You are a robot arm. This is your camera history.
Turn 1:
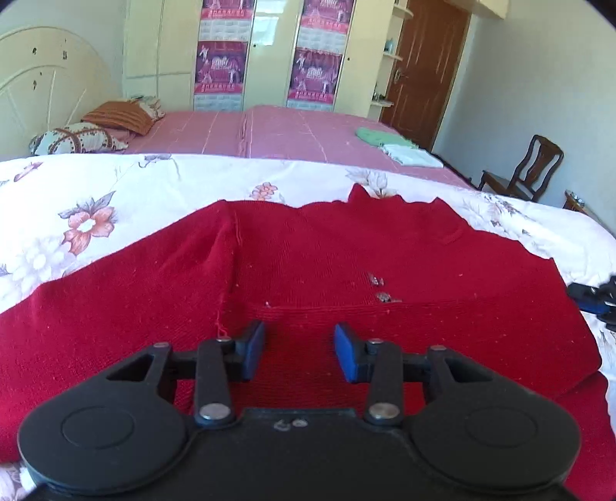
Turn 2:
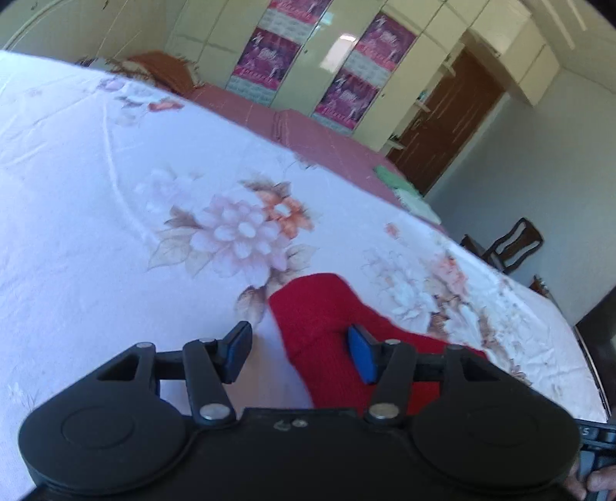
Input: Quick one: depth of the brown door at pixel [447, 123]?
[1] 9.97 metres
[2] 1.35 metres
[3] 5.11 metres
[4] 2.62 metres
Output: 4
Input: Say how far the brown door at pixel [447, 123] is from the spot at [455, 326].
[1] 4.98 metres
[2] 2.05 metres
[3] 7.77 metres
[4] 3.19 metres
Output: 4
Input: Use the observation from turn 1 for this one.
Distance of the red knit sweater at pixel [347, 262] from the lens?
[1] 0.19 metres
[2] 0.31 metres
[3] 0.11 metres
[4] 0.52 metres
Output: 1
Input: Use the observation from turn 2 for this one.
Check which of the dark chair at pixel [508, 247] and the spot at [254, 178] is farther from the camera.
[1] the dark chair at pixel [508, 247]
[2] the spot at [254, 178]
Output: 1
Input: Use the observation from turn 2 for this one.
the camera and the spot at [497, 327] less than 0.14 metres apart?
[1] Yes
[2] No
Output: 2
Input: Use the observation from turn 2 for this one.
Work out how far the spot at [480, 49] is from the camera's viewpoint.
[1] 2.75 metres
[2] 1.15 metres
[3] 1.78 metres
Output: 3
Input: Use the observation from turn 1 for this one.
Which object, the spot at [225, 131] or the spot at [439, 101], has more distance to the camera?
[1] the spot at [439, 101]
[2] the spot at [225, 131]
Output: 1
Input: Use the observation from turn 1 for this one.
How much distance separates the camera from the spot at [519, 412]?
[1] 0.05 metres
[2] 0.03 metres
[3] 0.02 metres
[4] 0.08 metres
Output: 1
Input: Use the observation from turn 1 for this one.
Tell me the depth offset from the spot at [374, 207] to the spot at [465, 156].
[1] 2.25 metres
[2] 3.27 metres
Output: 1
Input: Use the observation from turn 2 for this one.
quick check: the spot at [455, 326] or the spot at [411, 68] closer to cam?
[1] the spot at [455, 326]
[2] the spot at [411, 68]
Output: 1
